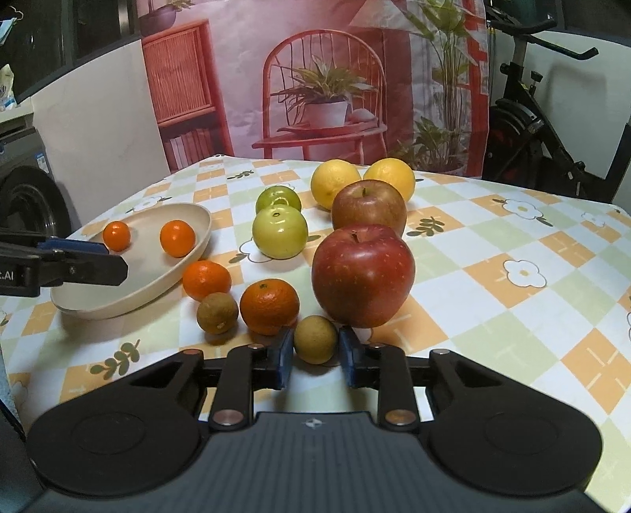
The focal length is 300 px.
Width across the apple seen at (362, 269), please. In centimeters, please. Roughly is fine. Approx. 6 cm
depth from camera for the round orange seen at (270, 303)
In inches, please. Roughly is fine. Approx. 7 in
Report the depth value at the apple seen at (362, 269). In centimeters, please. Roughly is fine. Approx. 15 cm
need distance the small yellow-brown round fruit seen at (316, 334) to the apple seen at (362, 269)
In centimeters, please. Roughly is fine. Approx. 4 cm
